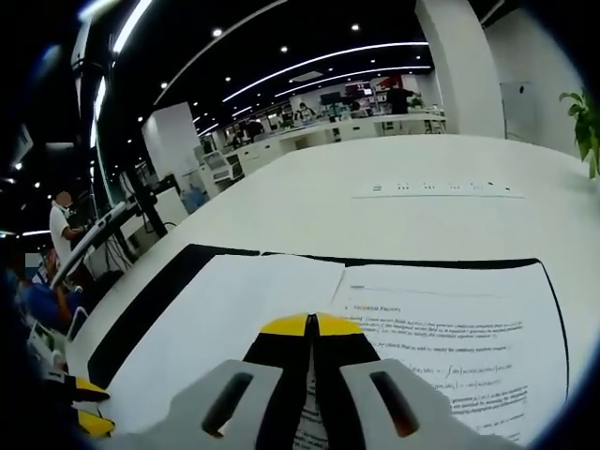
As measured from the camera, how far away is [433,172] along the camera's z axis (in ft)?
0.973

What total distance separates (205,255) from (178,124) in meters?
4.941

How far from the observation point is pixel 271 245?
0.776 feet

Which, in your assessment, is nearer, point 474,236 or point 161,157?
point 474,236

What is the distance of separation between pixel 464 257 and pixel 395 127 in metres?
4.644

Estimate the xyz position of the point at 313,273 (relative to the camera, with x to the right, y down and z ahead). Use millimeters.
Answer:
(5, 37, 165)

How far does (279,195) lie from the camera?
38.9 cm

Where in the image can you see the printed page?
(450,328)

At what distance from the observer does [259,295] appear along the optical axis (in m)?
0.160

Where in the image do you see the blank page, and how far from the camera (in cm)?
[235, 310], 15.1 cm

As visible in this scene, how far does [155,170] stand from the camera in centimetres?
361.6

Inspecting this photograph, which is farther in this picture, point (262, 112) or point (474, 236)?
point (262, 112)

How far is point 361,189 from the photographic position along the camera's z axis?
305 mm

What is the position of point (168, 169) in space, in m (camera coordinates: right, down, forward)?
(-3.091, -1.337, 3.443)

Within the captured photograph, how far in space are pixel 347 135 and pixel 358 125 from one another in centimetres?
17.4

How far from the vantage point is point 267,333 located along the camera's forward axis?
81mm

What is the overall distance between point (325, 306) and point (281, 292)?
0.139ft

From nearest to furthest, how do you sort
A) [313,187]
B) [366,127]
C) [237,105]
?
[313,187] → [366,127] → [237,105]

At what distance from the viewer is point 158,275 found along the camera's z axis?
0.252m
